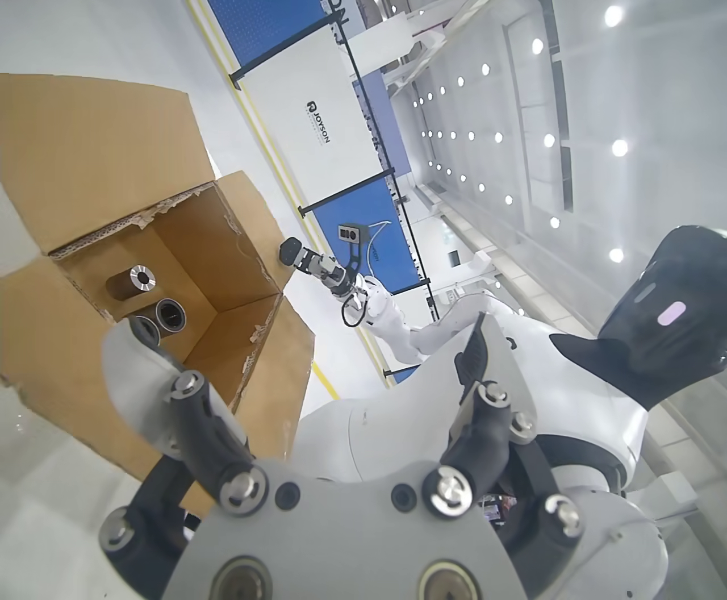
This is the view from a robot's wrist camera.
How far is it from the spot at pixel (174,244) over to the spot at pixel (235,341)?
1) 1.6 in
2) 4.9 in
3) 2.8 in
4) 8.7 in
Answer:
4
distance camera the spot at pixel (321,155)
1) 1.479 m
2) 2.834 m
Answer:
2
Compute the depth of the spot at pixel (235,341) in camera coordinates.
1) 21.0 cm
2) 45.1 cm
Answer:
2
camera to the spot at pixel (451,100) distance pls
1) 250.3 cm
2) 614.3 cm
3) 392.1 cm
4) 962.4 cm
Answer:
2
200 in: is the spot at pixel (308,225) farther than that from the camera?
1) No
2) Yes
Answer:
1
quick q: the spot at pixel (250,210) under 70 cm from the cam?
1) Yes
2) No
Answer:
1
